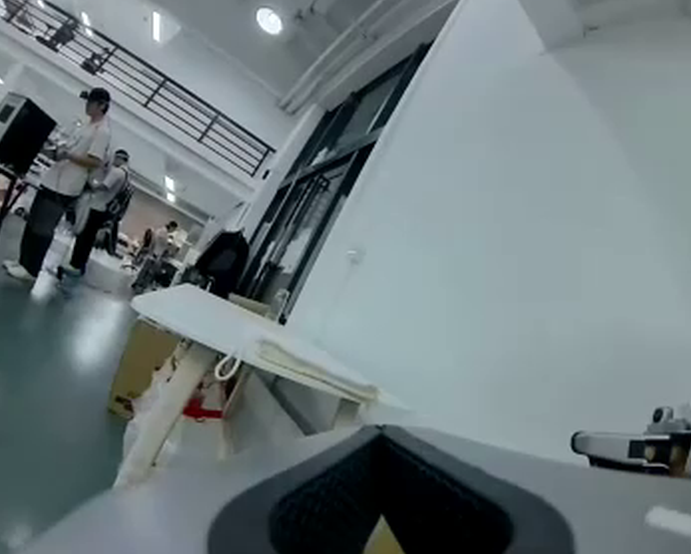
[request] Looking at this photo, what's the depth of pixel (206, 256)? Tell me briefly.
[reply] About 4.22 m.
[request] Depth estimate for pixel (118, 377), please. Answer in a sentence.
[reply] It's 1.47 m away.
[request] Pixel (389, 297) is how far from the camera? Tell me briefly.
[reply] Close to 1.24 m.
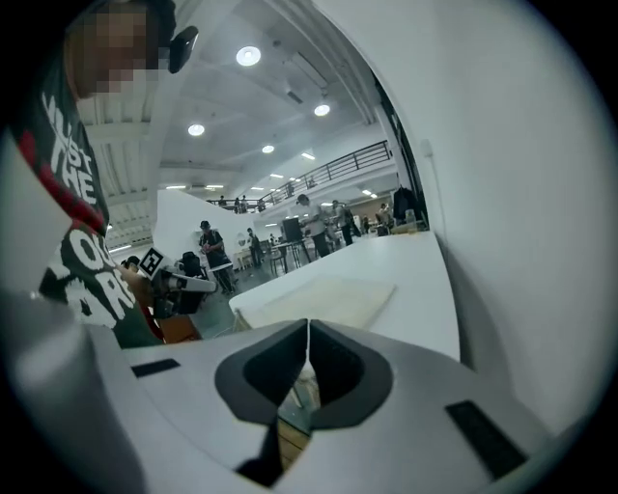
[request] Looking at this photo, what's the depth of the bag at (328, 295)? Tell me briefly.
[reply] About 0.43 m.
[request] Depth estimate for pixel (367, 267), please. Answer in a sentence.
[reply] It's 0.60 m away.
[request] Pixel (210, 153) is how far from the camera? Tell me briefly.
[reply] Close to 5.40 m.
